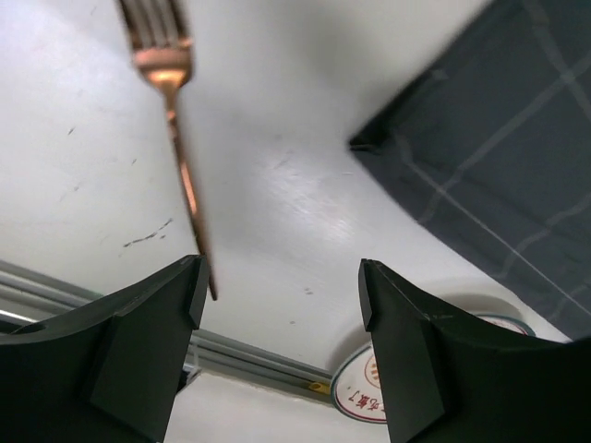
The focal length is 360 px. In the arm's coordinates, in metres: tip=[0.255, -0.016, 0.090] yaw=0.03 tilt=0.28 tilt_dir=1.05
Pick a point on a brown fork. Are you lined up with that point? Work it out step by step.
Brown fork: at (161, 41)
Where the gripper would land: (266, 174)
Gap right in the image ~ -0.044 m
Gap up in the image ~ 0.072 m
Image right, in the arm's axes = (cos(yaw), sin(yaw)) = (cos(0.03), sin(0.03)) = (1.000, 0.030)
Image up, in the arm's axes = (-sin(yaw), cos(yaw)) = (-0.030, 1.000)
Move = gap right * image right + gap up * image up = -0.044 * (1.000, 0.030) + 0.072 * (-0.030, 1.000) = (-0.046, 0.071) m
Goal = tip + move = (0.255, -0.016) + (-0.046, 0.071) = (0.209, 0.055) m
Length of the move = sqrt((-0.046)**2 + 0.071**2) = 0.085 m
Lined up (within 0.02 m)? 0.085 >= 0.02, so no
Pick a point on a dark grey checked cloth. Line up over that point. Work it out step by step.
Dark grey checked cloth: at (481, 151)
Where the gripper would land: (266, 174)
Gap right in the image ~ 0.126 m
Gap up in the image ~ 0.010 m
Image right, in the arm's axes = (cos(yaw), sin(yaw)) = (cos(0.03), sin(0.03)) = (1.000, 0.030)
Image up, in the arm's axes = (-sin(yaw), cos(yaw)) = (-0.030, 1.000)
Move = gap right * image right + gap up * image up = 0.126 * (1.000, 0.030) + 0.010 * (-0.030, 1.000) = (0.126, 0.014) m
Goal = tip + move = (0.255, -0.016) + (0.126, 0.014) = (0.381, -0.002) m
Length of the move = sqrt(0.126**2 + 0.014**2) = 0.127 m
Lined up before the move (within 0.02 m)? 0.127 >= 0.02, so no
